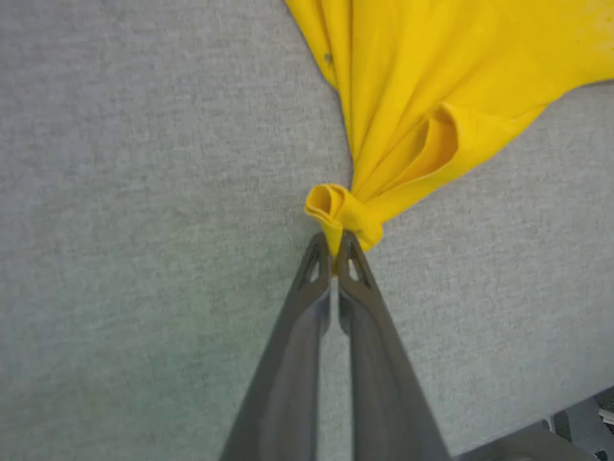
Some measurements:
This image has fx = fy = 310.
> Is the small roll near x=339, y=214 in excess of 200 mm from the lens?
nope
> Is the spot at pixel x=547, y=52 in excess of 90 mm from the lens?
yep
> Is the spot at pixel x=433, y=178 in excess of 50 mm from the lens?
yep
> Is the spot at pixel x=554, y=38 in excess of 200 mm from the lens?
nope
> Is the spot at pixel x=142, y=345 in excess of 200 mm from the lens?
nope
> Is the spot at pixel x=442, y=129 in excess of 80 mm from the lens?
yep
